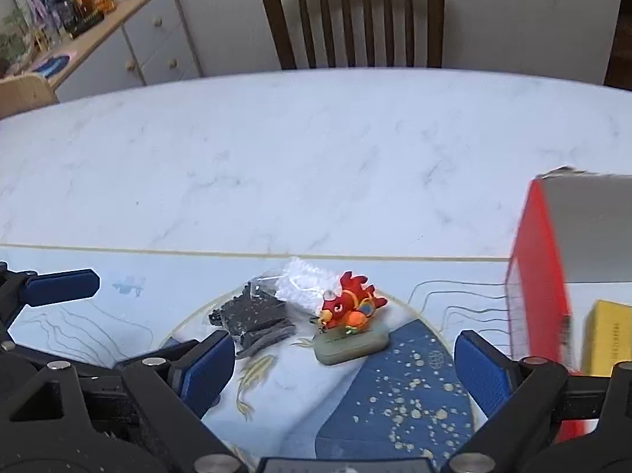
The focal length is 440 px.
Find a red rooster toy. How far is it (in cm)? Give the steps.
Pixel: (350, 309)
Edges: (333, 292), (365, 326)
Size in the image = sqrt((365 - 333)^2 + (326 - 292)^2) = 47 px
Physical size: about 3.1 cm
Distance from the camera = focal length * physical size / size in the image = 440 * 3.1 / 47 = 29.0 cm
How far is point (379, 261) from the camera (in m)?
0.344
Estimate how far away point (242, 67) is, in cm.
124.6
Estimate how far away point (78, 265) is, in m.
0.379
